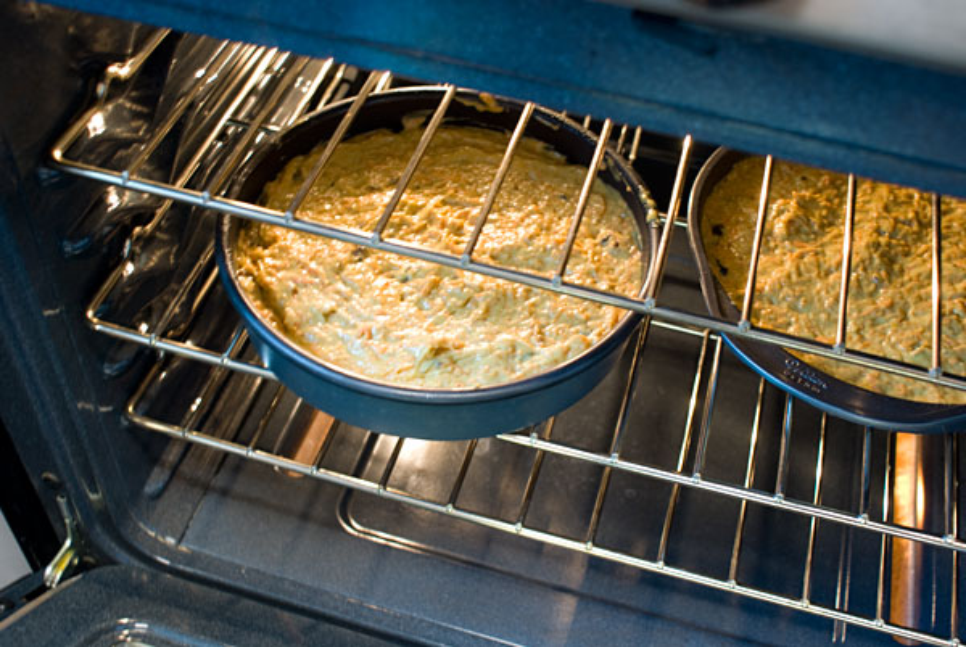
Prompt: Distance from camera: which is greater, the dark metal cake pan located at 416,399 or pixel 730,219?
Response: pixel 730,219

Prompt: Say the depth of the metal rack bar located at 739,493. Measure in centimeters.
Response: 79.9

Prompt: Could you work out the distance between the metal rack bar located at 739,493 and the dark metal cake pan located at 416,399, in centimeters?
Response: 19.9

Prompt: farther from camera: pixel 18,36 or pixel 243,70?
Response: pixel 243,70

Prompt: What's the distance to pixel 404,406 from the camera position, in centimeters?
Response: 73.4

